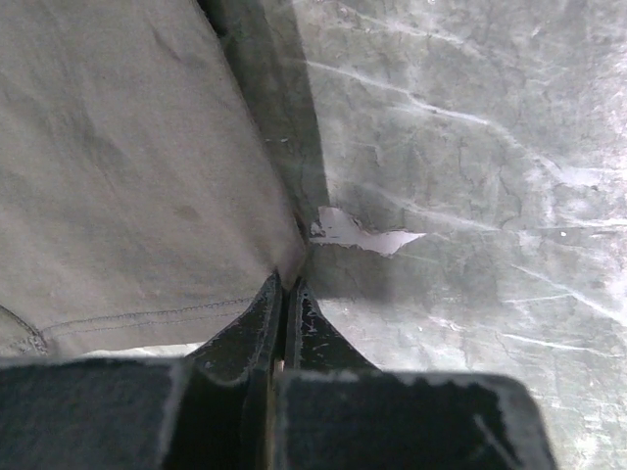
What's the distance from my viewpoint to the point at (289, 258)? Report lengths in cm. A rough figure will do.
It's about 14 centimetres away.
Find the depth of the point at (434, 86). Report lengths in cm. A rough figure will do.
Looks like 11 centimetres.
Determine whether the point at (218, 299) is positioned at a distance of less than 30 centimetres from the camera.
yes
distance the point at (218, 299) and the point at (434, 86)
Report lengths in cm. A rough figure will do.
Approximately 11 centimetres.
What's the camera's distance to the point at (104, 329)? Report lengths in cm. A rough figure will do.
Close to 19 centimetres.
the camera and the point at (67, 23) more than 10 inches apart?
no
